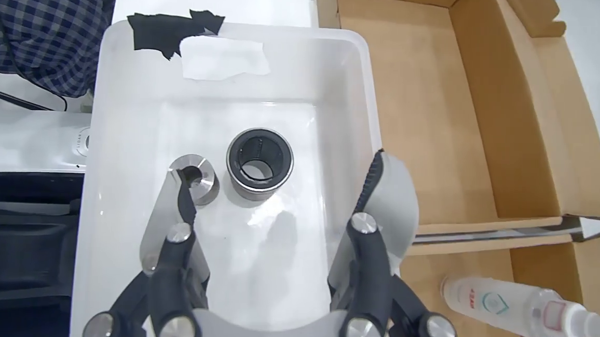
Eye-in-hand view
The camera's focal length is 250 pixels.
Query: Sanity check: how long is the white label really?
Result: Around 71 millimetres, longest side.
